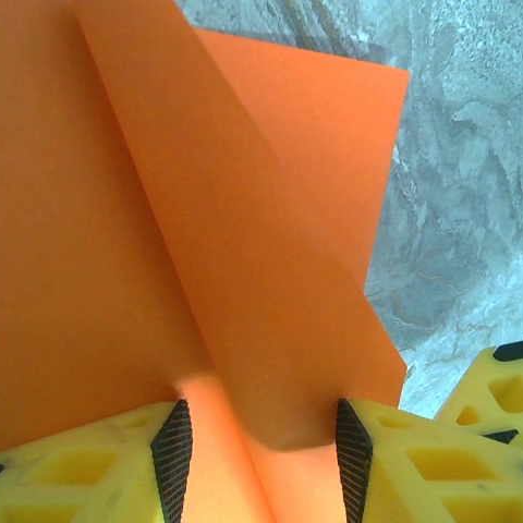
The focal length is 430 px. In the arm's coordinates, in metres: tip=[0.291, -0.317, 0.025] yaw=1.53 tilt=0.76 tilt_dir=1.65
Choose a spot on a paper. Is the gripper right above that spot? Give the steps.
Paper: pixel (65, 219)
Spot straight below the gripper: (261, 423)
Offset right in the picture: about -0.030 m
Offset up in the picture: about 0.050 m
Picture right, in the arm's axes = (cos(yaw), sin(yaw)) = (cos(1.53), sin(1.53)) = (0.041, 0.999)
Picture up, in the arm's axes = (-sin(yaw), cos(yaw)) = (-0.999, 0.041)
Move = offset right * picture right + offset up * picture up = -0.030 * (0.041, 0.999) + 0.050 * (-0.999, 0.041) = (-0.051, -0.028) m
Goal = tip + move = (0.291, -0.317) + (-0.051, -0.028) = (0.240, -0.345) m
Length of the move = sqrt((-0.051)^2 + (-0.028)^2) = 0.058 m
Lined up (within 0.02 m)? 0.058 >= 0.02, so no
